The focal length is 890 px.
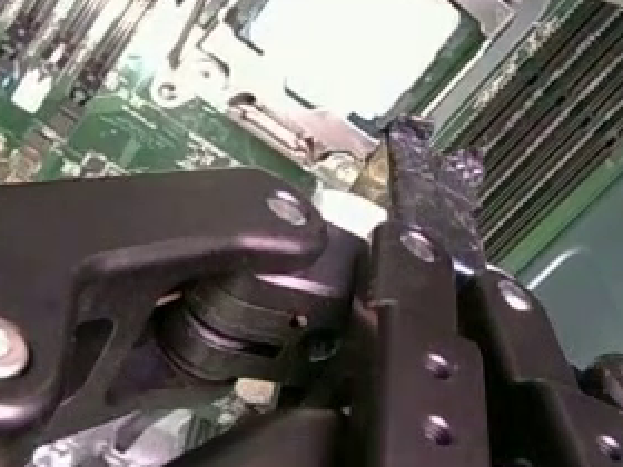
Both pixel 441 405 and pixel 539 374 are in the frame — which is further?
pixel 539 374

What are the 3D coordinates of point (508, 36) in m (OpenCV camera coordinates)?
(0.052, -0.052, 0.231)

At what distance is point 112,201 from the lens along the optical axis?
3.85 inches

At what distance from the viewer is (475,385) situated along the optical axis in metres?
0.093

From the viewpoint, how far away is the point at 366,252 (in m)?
0.121

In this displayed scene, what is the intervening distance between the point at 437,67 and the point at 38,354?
0.582 feet

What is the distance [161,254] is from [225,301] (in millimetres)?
14

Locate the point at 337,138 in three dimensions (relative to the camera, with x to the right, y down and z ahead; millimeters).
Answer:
(7, -26, 243)

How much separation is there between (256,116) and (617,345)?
112 millimetres

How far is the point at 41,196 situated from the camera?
0.093 meters

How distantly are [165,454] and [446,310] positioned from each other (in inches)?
10.17

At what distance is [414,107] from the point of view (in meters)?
0.241

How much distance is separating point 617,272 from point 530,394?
15.2 cm

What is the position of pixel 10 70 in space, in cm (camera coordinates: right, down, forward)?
(-7.6, -4.1, 22.7)

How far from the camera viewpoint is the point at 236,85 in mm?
236

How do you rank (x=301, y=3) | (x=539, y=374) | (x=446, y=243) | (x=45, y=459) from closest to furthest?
(x=539, y=374) < (x=446, y=243) < (x=301, y=3) < (x=45, y=459)

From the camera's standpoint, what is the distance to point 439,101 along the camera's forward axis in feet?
0.781

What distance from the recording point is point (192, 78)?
23.6 cm

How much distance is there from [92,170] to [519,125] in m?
0.122

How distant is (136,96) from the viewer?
0.245 meters

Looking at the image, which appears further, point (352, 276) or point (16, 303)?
point (352, 276)

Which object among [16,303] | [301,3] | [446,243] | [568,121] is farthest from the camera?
[568,121]

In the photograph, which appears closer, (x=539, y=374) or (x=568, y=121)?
(x=539, y=374)
